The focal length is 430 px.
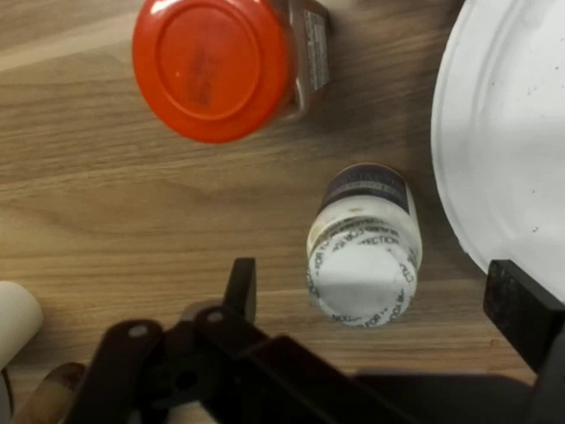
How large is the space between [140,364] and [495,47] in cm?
17.4

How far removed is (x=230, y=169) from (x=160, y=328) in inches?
5.56

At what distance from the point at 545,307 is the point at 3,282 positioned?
0.33 meters

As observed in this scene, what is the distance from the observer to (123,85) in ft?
0.78

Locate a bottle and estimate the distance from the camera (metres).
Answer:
(366, 248), 0.148 metres

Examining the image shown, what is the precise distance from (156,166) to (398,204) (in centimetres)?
14.5

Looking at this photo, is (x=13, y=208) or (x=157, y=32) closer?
(x=157, y=32)

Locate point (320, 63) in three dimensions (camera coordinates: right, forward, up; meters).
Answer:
(0.015, 0.171, 0.059)

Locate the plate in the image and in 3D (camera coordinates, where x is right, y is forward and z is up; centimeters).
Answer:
(559, 118), at (12.4, 19.1, 4.2)

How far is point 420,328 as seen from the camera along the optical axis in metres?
0.25

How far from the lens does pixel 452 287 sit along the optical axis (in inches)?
9.30

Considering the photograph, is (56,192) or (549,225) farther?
(56,192)

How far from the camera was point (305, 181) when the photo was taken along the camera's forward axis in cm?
23.3

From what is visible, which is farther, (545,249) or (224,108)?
(545,249)

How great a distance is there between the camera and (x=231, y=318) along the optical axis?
0.373ft

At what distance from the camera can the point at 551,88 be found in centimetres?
18.6

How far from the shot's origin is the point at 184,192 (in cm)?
25.3

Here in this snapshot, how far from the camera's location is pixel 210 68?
0.372ft

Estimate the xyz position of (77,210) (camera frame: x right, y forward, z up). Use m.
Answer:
(-0.129, 0.274, 0.001)
